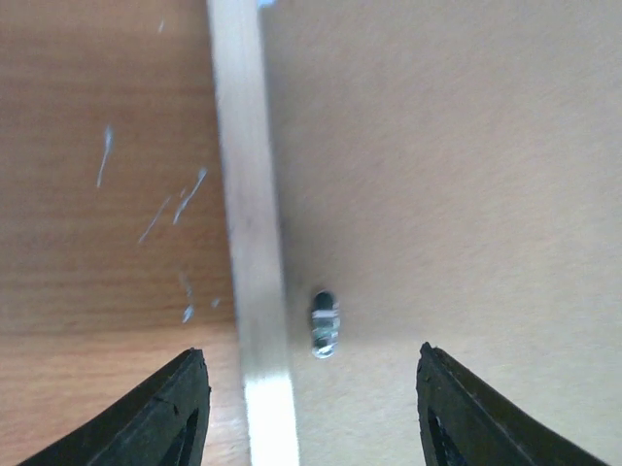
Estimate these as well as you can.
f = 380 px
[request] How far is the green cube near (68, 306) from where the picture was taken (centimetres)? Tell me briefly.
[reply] I'd need a view that shows the green cube, and this one doesn't.
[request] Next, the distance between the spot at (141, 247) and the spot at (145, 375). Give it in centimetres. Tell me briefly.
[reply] About 4.5 cm.
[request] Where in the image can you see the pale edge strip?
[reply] (248, 223)
